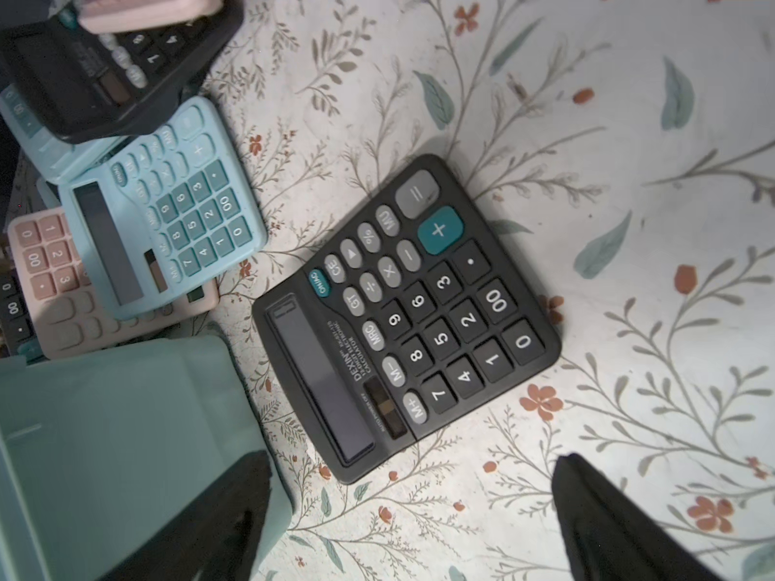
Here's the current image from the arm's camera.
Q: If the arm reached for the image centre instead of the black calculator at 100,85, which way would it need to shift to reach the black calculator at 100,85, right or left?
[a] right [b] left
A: [b] left
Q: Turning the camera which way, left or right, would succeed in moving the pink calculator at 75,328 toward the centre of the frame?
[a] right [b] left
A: [b] left
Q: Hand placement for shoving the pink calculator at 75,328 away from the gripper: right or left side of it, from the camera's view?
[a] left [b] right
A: [b] right
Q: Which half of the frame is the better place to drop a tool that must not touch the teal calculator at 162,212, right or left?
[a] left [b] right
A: [b] right
